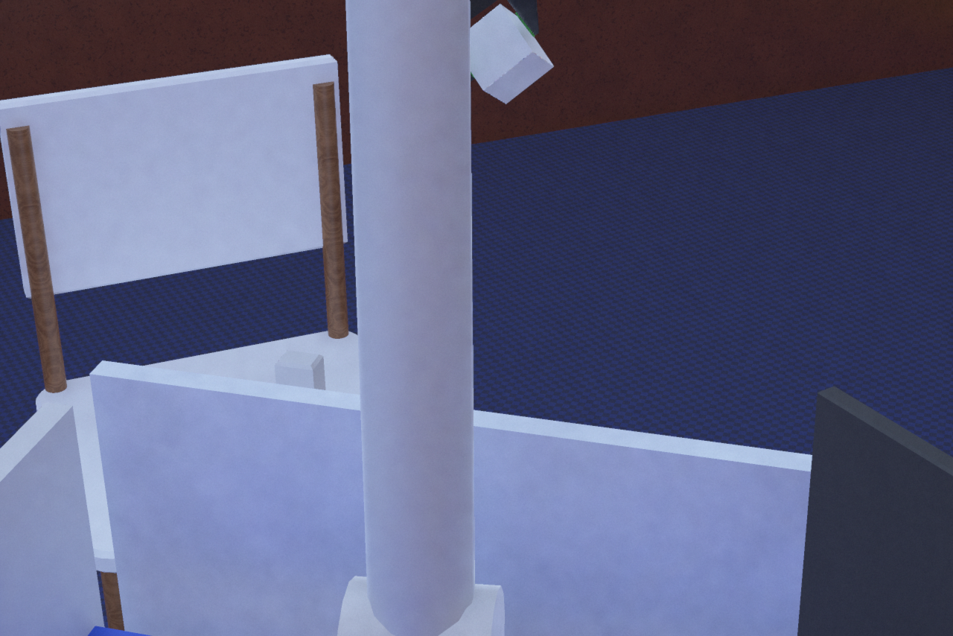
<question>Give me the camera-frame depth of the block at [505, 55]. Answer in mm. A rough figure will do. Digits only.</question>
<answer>1305</answer>
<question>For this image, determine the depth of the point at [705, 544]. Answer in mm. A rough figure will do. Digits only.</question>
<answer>1176</answer>
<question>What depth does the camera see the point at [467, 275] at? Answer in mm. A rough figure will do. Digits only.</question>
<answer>955</answer>
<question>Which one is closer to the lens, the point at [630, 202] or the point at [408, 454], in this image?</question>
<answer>point at [408, 454]</answer>
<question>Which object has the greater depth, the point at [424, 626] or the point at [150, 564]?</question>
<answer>point at [150, 564]</answer>
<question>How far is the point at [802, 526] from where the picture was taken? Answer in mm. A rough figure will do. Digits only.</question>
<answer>1148</answer>
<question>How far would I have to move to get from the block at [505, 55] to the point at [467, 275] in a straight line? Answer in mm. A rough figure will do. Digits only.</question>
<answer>390</answer>
